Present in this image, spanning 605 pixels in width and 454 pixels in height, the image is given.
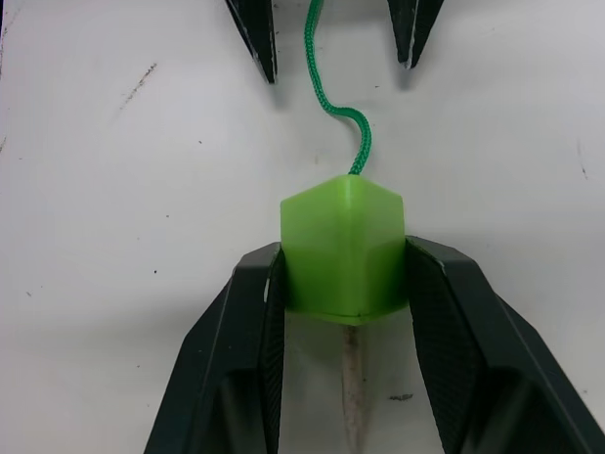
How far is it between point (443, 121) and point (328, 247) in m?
0.057

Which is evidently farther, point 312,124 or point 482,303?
point 312,124

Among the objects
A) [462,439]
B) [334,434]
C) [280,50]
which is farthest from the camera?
[280,50]

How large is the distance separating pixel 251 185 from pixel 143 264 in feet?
0.118

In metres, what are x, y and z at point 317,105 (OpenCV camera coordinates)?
(0.004, -0.036, 0.112)

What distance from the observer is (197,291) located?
0.100m

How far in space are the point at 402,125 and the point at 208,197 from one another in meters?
0.059

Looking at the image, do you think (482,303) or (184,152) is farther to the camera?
(184,152)

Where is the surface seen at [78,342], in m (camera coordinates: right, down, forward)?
(-0.057, 0.030, 0.098)

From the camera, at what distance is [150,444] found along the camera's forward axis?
50 mm

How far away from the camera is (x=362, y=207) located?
0.081 metres

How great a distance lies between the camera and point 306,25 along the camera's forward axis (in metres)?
0.118

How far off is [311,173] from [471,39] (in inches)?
2.61

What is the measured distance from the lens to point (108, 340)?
0.320 feet

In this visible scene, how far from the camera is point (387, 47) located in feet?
0.380

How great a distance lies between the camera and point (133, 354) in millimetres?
97

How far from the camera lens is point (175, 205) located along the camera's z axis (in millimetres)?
106

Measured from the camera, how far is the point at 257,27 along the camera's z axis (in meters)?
0.092

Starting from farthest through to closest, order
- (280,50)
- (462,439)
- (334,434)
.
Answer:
(280,50) > (334,434) > (462,439)

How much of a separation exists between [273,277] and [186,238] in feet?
0.118

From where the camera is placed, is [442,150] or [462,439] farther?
[442,150]

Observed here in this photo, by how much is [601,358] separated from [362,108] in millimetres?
90

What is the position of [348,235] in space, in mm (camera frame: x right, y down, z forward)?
(9, 2, 79)
